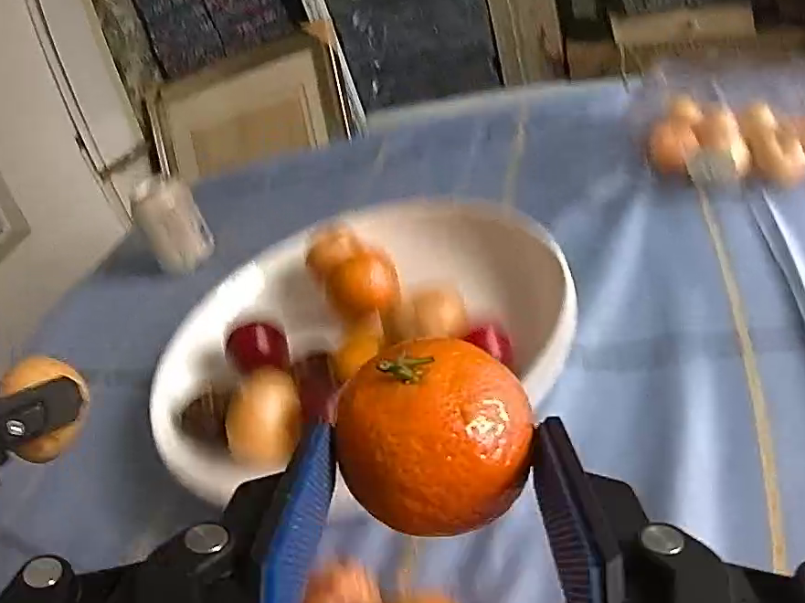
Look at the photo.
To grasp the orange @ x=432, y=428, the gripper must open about 4.1 centimetres.
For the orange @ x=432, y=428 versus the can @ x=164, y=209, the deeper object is the can.
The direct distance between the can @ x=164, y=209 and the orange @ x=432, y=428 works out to 47.1 centimetres.
